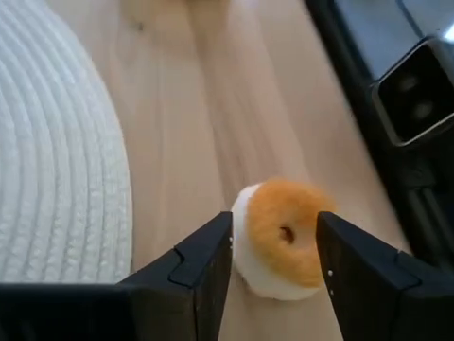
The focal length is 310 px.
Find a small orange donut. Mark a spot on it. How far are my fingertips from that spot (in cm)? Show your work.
Where the fingertips would meet: at (274, 227), depth ≈ 11.0 cm
Small orange donut: at (286, 204), depth ≈ 11.9 cm
Ahead = object depth - fingertip depth = 11.9 - 11.0 = 0.9 cm
Right of the fingertips ≈ 0.6 cm
Down from the fingertips ≈ -0.7 cm
Total distance = sqrt(ahead^2 + right^2 + down^2) = sqrt(0.9^2 + 0.6^2 + (-0.7)^2) = 1.3 cm
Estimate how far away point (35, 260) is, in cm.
10.3
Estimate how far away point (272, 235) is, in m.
0.112
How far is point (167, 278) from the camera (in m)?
0.061
